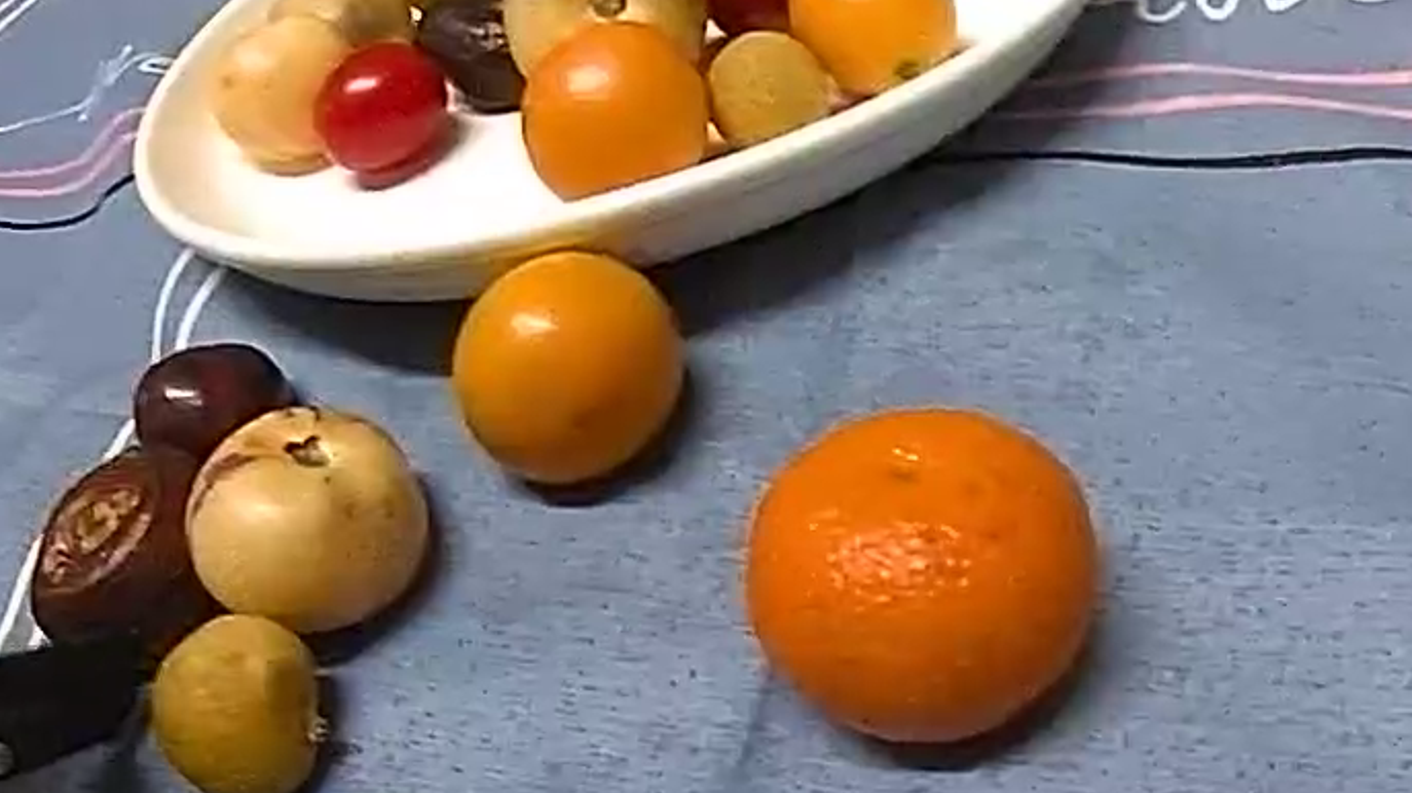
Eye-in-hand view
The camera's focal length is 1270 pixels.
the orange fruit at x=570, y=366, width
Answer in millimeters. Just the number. 38
